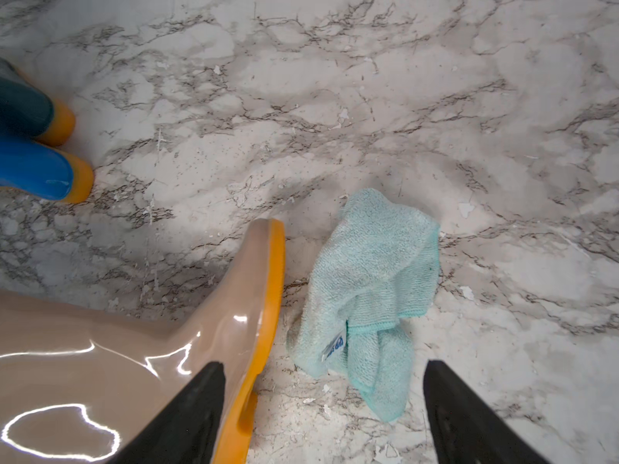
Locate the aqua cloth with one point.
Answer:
(373, 281)

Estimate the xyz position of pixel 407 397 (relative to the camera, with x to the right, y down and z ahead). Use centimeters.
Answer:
(9.2, 14.6, 24.4)

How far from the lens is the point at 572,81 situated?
262 mm

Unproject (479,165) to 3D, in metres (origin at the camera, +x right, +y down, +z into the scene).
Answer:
(0.179, -0.065, 0.268)

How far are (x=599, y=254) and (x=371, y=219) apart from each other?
0.730 ft

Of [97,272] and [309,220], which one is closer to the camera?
[309,220]

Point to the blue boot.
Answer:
[4, 160]

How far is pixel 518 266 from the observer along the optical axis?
0.822 feet

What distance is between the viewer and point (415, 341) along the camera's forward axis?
0.257 metres

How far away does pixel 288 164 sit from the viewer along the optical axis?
1.003 feet

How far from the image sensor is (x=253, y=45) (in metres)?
0.335

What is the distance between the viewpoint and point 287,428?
0.270m

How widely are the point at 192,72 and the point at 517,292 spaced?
0.448m

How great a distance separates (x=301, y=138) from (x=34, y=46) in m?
0.453

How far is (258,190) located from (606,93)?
14.74 inches

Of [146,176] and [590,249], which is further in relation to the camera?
[146,176]

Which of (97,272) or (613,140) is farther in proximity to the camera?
(97,272)

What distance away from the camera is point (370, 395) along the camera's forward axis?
24.0 centimetres

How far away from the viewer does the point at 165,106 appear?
34.9 centimetres
